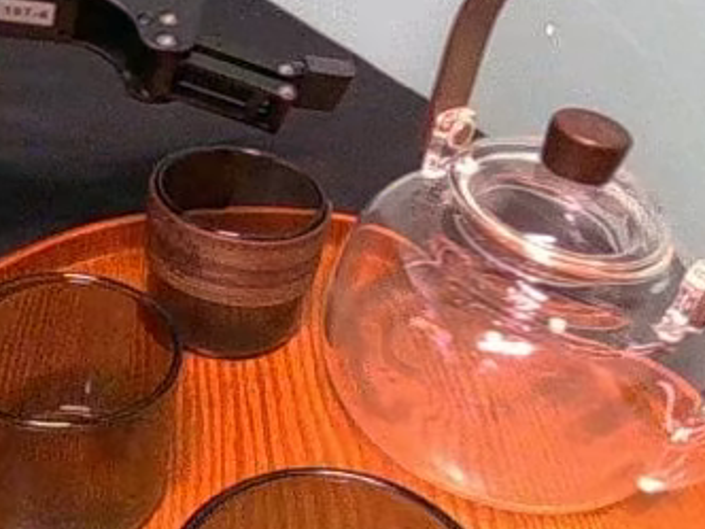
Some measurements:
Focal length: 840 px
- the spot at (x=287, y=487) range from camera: 185 millimeters
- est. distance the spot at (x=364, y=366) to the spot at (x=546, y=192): 84 millimeters
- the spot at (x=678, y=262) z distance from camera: 276 millimeters
